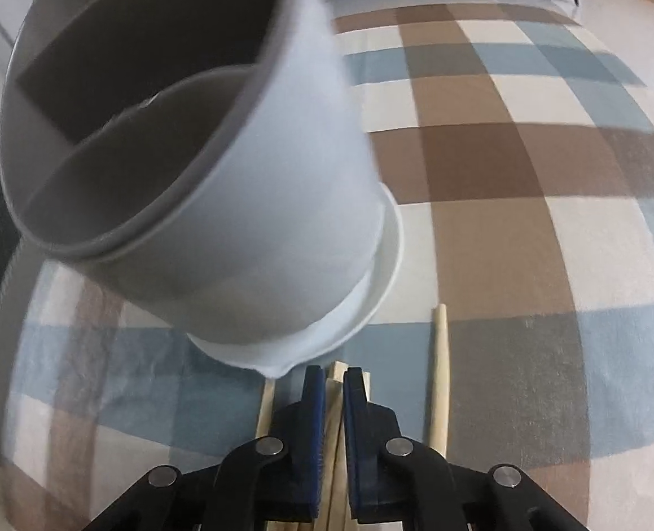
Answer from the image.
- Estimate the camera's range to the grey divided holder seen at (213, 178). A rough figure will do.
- 0.06 m or so.
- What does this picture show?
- A black gripper is over some thin, pale sticks on a surface with a blue, brown and cream checked pattern, next to a tilted grey container with a divider inside.
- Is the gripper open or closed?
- Nearly closed
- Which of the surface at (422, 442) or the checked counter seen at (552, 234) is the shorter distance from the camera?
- The surface at (422, 442) is closest.
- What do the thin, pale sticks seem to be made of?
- They seem to be made of wood or bamboo.
